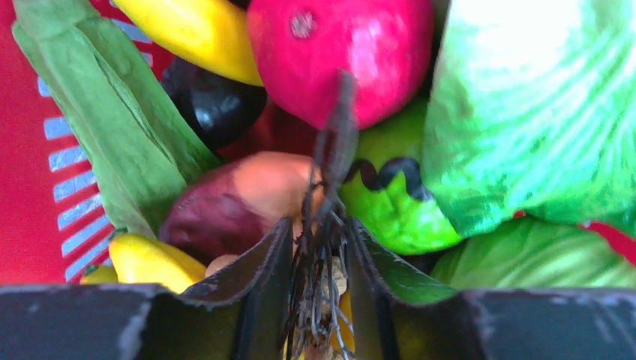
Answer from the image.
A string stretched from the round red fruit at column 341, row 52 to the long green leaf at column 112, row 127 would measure 0.102 metres.
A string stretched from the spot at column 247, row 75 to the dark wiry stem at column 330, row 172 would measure 0.063 metres.
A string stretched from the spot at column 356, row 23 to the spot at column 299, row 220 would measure 0.083 metres.
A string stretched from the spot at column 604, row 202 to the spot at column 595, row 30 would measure 0.071 metres.
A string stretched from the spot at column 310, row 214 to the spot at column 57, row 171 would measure 0.118 metres.
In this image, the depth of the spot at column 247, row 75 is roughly 0.151 metres.
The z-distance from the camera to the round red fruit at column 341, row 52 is 0.103 metres.
